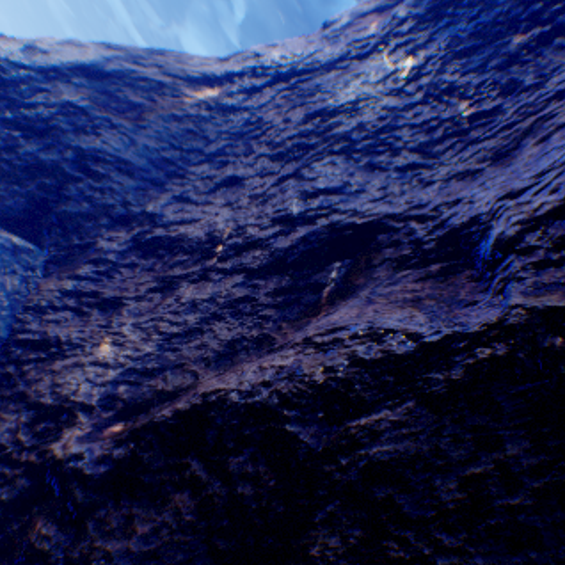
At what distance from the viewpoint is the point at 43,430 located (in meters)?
2.57

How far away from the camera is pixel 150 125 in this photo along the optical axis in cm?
401

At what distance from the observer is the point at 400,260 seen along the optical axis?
2470 millimetres

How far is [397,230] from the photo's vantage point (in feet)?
8.54

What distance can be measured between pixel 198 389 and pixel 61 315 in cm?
121

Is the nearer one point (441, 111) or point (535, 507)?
point (535, 507)

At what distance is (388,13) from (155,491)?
3862 mm

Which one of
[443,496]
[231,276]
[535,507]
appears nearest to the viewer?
[535,507]

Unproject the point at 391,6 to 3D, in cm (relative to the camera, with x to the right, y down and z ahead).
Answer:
(81, -208, 454)

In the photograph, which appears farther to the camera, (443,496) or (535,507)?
(443,496)

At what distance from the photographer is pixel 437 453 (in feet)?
5.55

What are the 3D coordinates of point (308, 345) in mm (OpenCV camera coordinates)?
(92, 246, 2150)

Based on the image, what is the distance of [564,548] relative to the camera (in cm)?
147

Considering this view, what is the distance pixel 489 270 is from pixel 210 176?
2.21 metres

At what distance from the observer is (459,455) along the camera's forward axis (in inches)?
65.5

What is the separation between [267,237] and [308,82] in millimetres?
1504

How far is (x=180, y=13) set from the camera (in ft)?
68.9

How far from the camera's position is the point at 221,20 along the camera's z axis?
1879 centimetres

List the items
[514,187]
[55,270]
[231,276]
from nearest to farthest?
[514,187] < [231,276] < [55,270]

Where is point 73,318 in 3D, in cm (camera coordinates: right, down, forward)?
(-117, 21, 310)

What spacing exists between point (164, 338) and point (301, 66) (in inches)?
94.6

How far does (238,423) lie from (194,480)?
262mm

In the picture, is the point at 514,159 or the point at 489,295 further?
the point at 514,159
